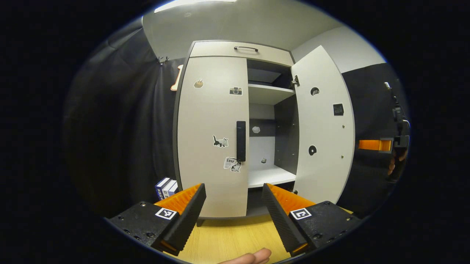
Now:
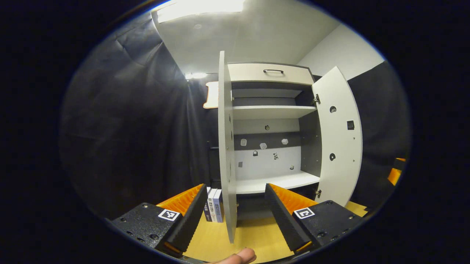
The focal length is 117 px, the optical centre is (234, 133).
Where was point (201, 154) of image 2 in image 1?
[164, 140]
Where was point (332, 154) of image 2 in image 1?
[312, 147]
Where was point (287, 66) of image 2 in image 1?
[264, 46]
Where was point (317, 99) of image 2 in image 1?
[295, 81]
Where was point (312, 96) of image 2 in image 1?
[291, 78]
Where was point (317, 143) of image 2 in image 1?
[294, 133]
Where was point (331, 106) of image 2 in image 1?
[312, 88]
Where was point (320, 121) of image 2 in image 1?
[298, 107]
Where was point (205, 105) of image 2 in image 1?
[172, 87]
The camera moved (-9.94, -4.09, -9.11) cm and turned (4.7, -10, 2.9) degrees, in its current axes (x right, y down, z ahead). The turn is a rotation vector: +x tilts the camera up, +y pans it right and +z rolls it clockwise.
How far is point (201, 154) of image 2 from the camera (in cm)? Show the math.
Match in image 1: (164, 140)
Lens distortion: too large to triangulate
Estimated depth ≈ 89.8 cm
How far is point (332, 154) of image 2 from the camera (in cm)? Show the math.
Match in image 1: (312, 147)
Lens distortion: too large to triangulate
Estimated depth ≈ 38.0 cm
